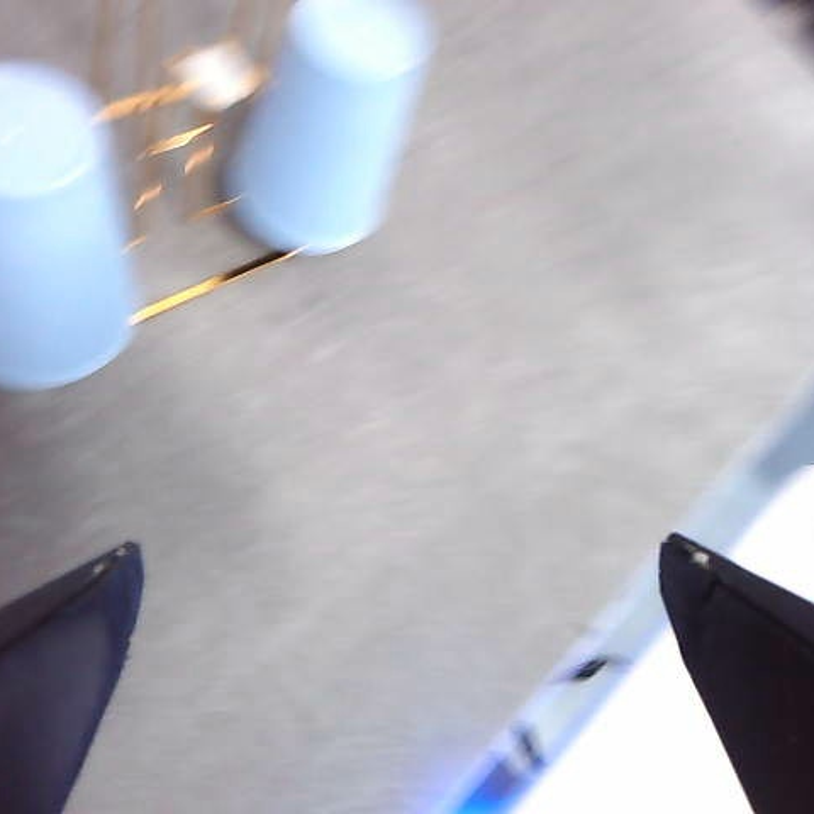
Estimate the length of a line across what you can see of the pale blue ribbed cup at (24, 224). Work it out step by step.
True size: about 14.0 cm
Endpoints: (10, 63), (39, 388)
Apparent size = sqrt((39 - 10)^2 + (388 - 63)^2) = 326 px
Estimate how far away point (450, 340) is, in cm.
49.5
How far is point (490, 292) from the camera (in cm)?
52.3
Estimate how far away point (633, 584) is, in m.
0.47
